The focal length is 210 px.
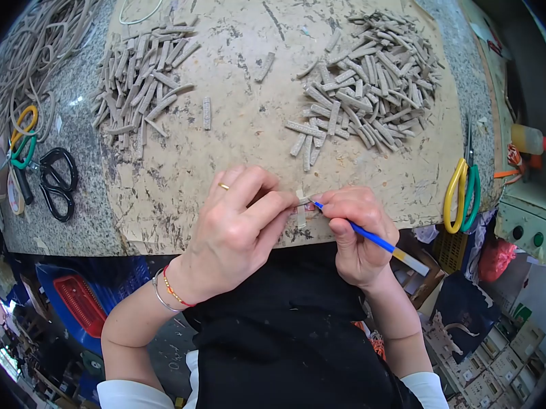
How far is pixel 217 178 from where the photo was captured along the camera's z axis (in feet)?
0.57

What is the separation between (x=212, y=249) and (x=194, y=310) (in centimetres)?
20.0

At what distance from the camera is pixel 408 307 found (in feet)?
0.77

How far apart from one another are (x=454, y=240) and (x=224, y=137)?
1273 mm

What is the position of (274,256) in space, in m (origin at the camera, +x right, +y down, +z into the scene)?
(0.003, 0.078, 0.309)

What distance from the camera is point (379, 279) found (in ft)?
0.67

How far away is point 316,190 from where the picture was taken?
0.677ft

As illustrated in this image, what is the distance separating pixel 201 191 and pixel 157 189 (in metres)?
0.05

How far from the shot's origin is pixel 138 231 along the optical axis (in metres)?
0.20

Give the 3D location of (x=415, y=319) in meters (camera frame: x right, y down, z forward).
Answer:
(0.227, 0.181, 0.239)

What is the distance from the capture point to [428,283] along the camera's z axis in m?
0.57

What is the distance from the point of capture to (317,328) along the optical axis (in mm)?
218

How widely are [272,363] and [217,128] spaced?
218 mm

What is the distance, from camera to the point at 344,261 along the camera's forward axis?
0.567 feet

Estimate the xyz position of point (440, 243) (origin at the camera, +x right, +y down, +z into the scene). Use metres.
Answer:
(1.023, 0.231, 0.963)

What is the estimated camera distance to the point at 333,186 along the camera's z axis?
0.677 ft
